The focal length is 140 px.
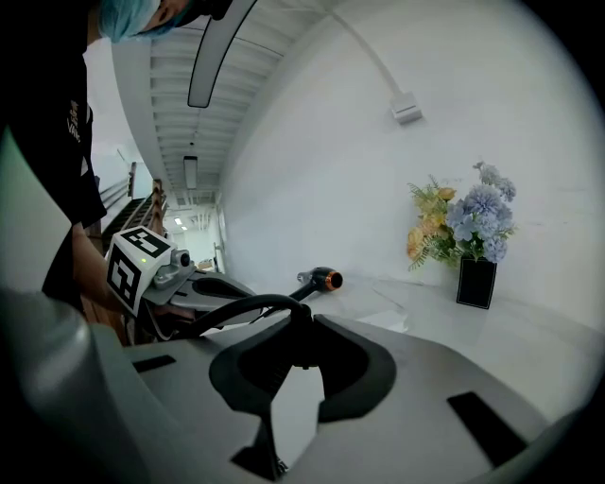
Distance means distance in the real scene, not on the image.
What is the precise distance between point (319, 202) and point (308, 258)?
328mm

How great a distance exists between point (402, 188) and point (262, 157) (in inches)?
46.26

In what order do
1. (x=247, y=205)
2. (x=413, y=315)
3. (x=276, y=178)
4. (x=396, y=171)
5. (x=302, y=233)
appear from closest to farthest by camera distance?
(x=413, y=315) < (x=396, y=171) < (x=302, y=233) < (x=276, y=178) < (x=247, y=205)

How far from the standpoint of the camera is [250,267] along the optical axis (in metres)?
1.76

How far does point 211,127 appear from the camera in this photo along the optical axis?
58.98 inches

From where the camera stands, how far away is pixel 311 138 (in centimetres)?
67.7

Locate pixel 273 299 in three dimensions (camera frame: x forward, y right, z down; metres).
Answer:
(0.087, -0.020, 0.036)

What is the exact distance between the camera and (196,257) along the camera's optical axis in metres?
3.87

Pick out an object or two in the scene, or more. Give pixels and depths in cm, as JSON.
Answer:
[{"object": "ceiling lamp", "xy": [193, 172], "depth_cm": 197.5}]

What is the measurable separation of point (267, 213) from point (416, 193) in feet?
3.57

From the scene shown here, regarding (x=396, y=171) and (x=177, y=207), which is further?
(x=177, y=207)

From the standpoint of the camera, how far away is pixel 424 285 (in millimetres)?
383

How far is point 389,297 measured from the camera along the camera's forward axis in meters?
0.38

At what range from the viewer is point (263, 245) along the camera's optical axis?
1.34 metres

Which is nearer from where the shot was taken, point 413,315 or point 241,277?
point 413,315

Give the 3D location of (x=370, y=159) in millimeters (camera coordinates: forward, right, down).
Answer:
(474, 252, -324)

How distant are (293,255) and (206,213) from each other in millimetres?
4388

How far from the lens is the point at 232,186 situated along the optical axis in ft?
6.68
